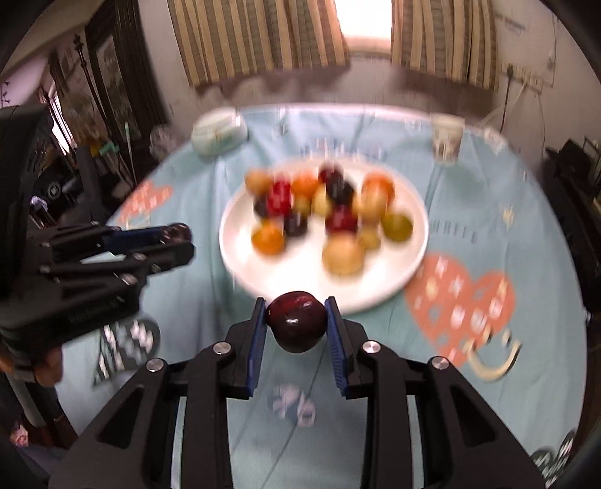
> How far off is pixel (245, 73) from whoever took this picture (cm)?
91.1 centimeters
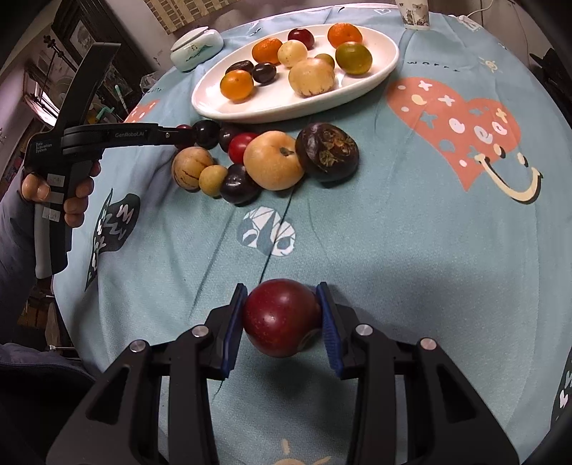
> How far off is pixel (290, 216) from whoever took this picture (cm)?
15.1 centimeters
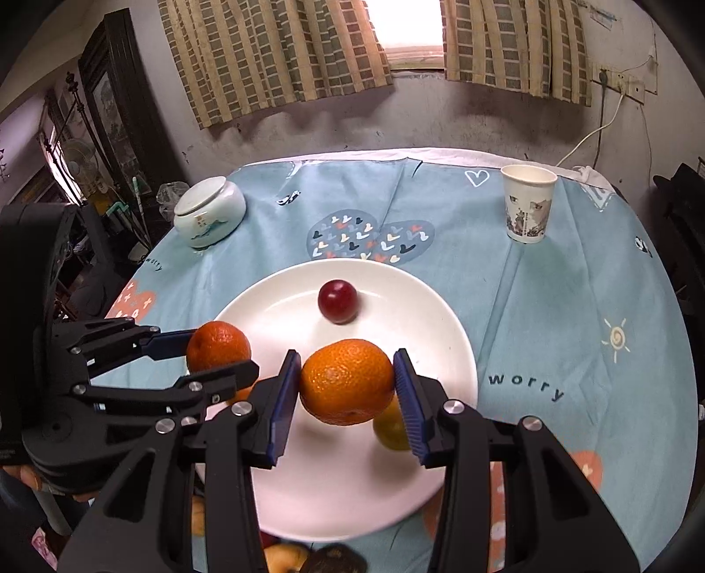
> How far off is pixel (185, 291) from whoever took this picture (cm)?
35.2 centimeters
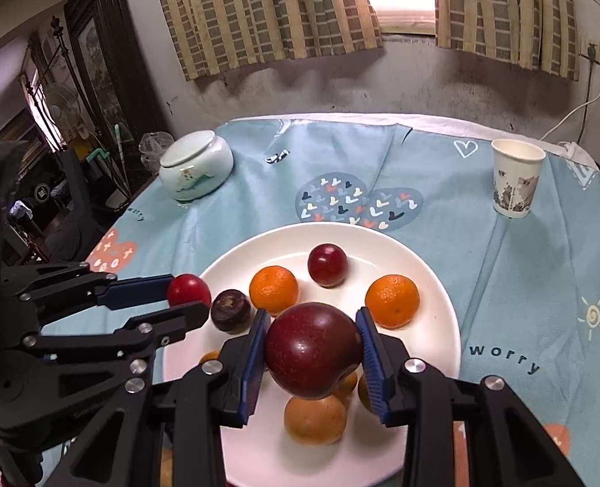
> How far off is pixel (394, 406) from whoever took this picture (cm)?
6.3 centimeters
